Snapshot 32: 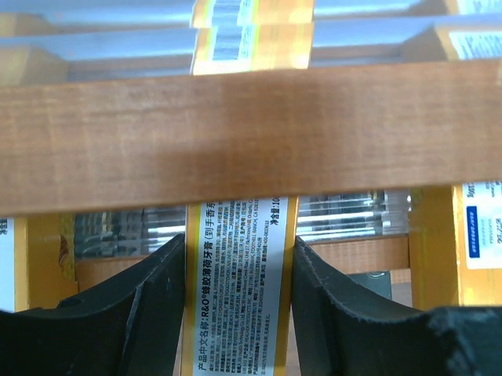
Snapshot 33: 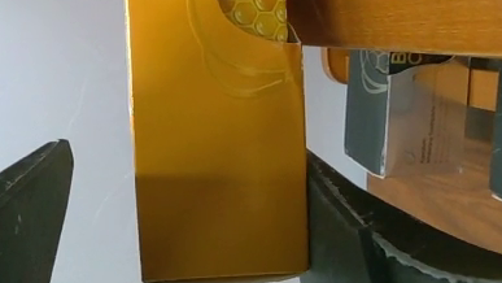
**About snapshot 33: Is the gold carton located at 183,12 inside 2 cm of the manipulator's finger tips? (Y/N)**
N.

